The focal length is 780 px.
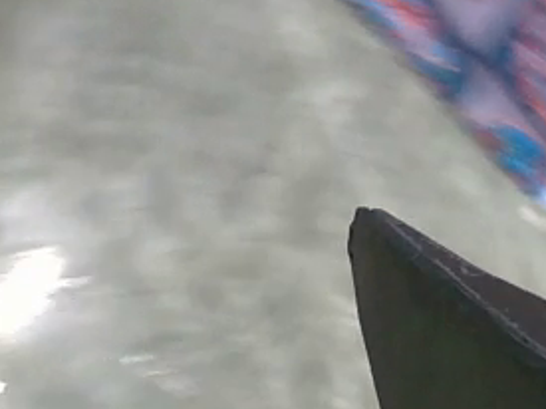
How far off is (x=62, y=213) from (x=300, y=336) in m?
0.13

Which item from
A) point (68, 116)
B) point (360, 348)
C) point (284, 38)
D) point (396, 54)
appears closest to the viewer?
point (68, 116)

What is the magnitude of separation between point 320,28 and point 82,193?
127 millimetres

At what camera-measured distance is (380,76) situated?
36.3cm

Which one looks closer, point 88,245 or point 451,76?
point 88,245

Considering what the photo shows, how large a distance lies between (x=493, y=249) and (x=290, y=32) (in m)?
0.16

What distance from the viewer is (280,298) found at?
0.36 m

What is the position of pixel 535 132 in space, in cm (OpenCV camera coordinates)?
(12.9, -3.7, 40.4)

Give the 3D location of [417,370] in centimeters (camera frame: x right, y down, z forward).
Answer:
(2.0, 2.3, 11.5)

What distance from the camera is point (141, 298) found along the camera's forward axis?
0.33 m

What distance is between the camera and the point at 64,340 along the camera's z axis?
12.62 inches

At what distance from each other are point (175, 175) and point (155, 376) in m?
0.09

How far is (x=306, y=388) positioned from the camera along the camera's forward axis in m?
0.38

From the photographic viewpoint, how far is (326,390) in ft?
1.27

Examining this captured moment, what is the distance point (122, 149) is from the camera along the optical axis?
314 mm

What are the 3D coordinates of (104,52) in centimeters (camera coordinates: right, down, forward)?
(-6.7, -6.1, 30.2)

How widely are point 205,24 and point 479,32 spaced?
13.9 cm

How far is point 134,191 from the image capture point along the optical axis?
1.051 feet

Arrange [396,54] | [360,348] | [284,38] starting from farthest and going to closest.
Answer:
[360,348] → [396,54] → [284,38]

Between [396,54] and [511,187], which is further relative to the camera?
[511,187]

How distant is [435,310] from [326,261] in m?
0.26

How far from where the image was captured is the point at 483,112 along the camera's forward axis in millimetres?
379

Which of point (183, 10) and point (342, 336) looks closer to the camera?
point (183, 10)
